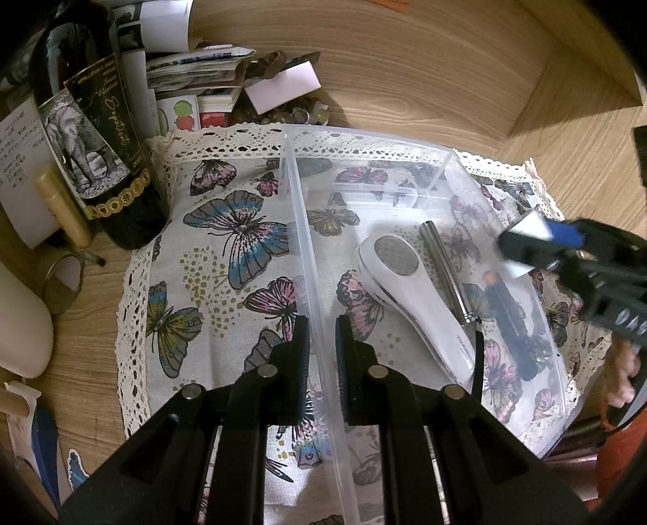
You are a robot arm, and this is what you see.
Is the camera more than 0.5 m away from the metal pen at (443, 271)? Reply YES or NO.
NO
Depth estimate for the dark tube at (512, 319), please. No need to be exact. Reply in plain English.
Maybe 0.20 m.
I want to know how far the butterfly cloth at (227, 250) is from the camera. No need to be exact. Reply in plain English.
Estimated at 0.18 m.
